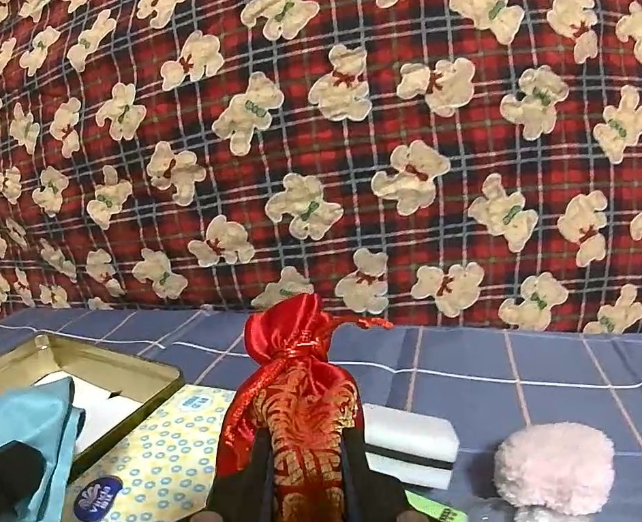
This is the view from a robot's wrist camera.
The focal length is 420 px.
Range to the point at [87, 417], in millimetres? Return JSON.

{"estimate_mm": 270}

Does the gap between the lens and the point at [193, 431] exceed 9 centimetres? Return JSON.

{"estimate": true}

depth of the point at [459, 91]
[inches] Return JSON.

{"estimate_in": 14.1}

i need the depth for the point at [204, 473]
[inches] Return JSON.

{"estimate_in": 6.1}

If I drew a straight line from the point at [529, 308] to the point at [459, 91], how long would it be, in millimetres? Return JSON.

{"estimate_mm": 232}

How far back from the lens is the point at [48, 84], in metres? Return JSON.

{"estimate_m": 0.431}

